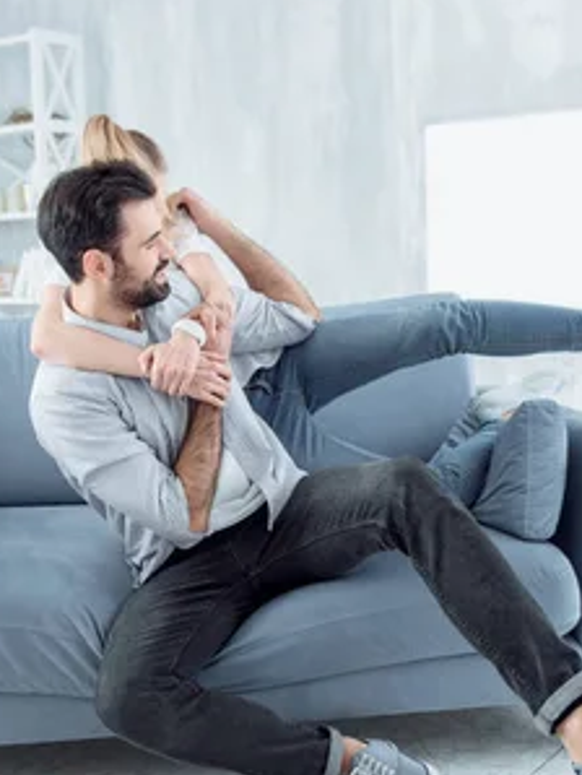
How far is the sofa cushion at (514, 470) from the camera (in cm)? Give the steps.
Endpoints: (553, 401), (509, 535)
Real size ≈ 26.9 cm
Size in the image = sqrt((553 - 509)^2 + (535 - 401)^2) = 141 px
Focal length ≈ 1220 px
Depth = focal length * real size / size in the image = 1220 * 26.9 / 141 = 232.8 cm
